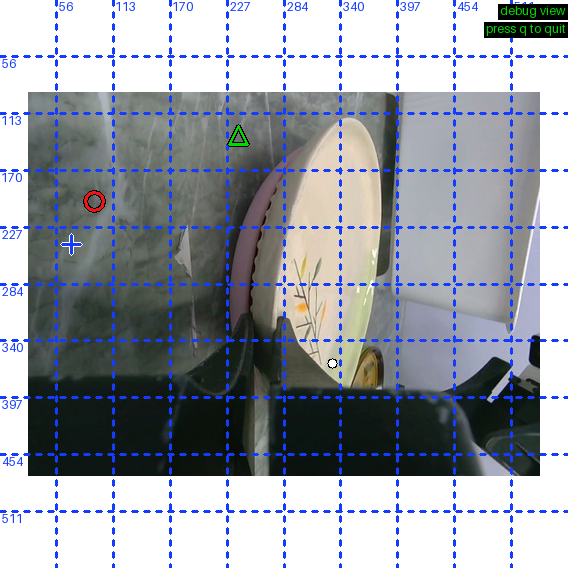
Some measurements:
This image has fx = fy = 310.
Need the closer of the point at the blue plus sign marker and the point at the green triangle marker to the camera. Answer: the point at the blue plus sign marker
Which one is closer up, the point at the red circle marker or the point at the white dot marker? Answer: the point at the red circle marker
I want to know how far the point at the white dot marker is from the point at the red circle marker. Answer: ~20.5 cm
